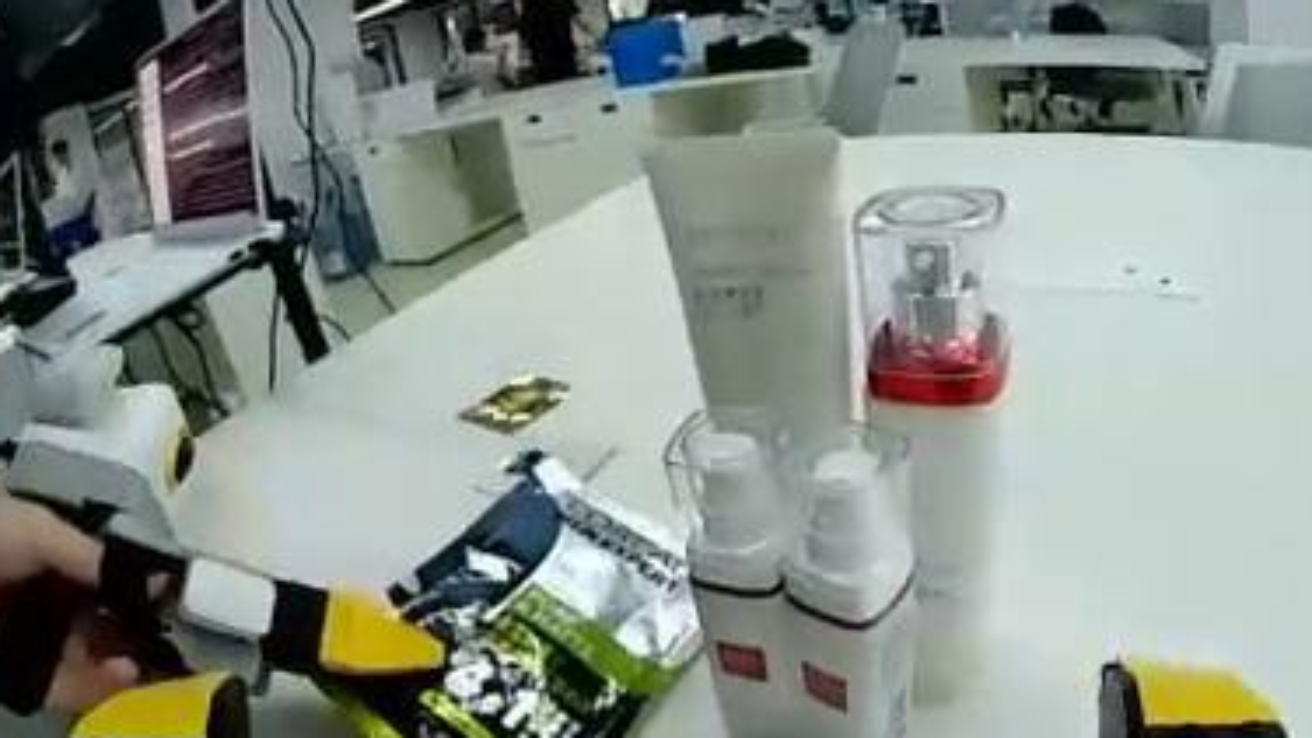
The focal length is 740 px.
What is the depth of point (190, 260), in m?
0.647
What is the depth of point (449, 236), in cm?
387.0
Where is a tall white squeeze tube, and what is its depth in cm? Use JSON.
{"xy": [746, 204], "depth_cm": 20.0}
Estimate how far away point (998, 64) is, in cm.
213.9
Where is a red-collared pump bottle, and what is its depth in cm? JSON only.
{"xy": [935, 327], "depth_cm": 18.3}
